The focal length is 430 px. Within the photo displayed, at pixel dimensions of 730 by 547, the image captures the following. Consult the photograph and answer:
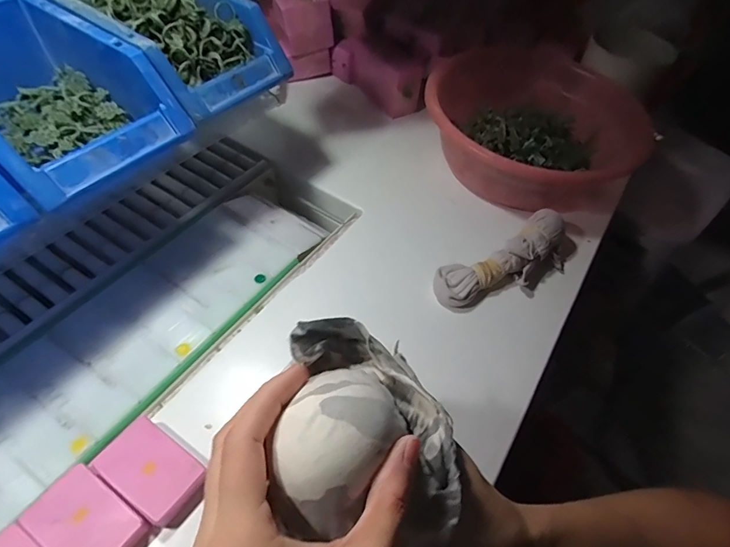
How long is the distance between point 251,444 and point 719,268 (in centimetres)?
124.0

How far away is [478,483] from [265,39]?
16.15 inches

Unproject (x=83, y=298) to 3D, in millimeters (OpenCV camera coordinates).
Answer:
(-256, 23, 416)

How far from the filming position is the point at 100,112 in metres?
0.379

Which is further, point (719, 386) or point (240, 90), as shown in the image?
point (719, 386)

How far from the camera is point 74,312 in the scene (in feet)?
1.313

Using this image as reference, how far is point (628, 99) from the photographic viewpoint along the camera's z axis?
51.8 cm

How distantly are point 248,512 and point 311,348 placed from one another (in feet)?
0.251

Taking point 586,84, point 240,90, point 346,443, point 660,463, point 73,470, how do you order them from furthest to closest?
1. point 660,463
2. point 586,84
3. point 240,90
4. point 73,470
5. point 346,443

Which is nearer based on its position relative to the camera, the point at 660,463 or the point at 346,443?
the point at 346,443

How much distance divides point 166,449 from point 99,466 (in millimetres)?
42

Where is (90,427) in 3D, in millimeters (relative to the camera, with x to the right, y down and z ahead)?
(-206, 117, 343)

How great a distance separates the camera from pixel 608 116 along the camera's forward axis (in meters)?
0.520

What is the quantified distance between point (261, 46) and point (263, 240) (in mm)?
186

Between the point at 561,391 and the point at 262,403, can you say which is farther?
the point at 561,391

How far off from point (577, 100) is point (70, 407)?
0.644 metres

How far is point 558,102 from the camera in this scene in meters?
0.576

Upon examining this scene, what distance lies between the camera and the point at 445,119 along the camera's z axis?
1.551 ft

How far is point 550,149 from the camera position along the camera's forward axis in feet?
1.736

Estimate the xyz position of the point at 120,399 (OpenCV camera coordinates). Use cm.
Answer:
(-19.1, 9.9, 35.5)

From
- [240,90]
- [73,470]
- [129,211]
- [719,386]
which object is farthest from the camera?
[719,386]

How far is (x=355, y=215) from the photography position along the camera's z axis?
0.507 meters

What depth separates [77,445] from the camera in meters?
0.335
